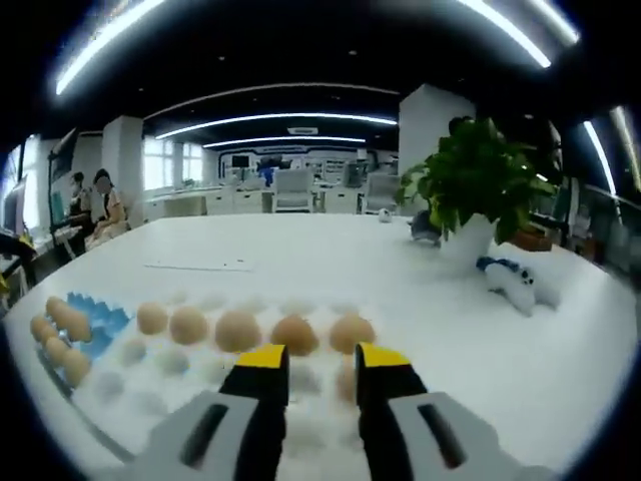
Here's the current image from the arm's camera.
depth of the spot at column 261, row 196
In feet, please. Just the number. 8.0
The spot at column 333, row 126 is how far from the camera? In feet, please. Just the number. 17.2
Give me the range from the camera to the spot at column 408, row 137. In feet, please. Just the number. 9.7
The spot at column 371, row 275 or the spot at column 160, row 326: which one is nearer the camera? spot at column 160, row 326
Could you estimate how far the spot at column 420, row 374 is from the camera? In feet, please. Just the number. 0.5
